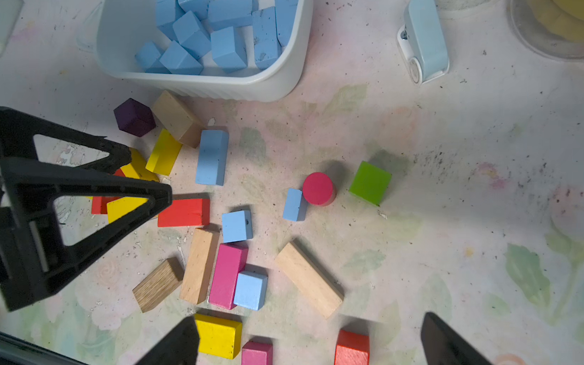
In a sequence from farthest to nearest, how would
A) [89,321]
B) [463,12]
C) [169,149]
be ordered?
[89,321]
[169,149]
[463,12]

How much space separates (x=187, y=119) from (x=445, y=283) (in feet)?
1.025

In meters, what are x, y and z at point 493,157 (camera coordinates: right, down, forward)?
(0.189, -0.022, 0.214)

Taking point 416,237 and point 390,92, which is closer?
point 416,237

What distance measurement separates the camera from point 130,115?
0.306m

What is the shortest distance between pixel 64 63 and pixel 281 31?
1.212 ft

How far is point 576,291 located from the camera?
0.184 meters

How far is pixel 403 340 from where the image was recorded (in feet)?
0.707

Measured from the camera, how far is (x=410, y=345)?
0.699 ft

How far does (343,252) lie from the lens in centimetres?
24.1

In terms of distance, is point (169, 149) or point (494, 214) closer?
point (494, 214)

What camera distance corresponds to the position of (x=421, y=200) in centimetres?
22.7

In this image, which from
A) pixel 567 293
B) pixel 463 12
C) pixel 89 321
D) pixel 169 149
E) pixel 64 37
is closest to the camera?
pixel 567 293

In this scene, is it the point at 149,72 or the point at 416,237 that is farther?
the point at 149,72

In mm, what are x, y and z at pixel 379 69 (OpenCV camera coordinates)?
(95, -114, 256)

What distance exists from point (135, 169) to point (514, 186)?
401 millimetres

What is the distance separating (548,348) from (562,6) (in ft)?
0.835

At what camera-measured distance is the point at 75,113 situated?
1.244 feet

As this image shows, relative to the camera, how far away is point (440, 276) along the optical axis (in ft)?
0.700

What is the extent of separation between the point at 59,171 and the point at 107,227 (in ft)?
0.118

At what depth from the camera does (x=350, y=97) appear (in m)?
0.261

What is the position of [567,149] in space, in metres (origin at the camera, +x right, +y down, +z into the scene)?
(0.245, -0.028, 0.199)

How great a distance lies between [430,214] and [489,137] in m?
0.087
